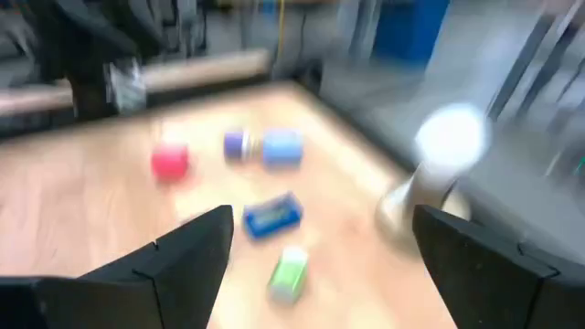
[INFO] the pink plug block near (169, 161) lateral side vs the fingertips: left
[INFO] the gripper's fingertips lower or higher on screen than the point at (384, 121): lower
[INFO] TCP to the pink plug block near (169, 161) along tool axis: 26 cm
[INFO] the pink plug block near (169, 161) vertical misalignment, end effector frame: down: 7 cm
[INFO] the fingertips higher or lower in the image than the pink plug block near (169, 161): lower
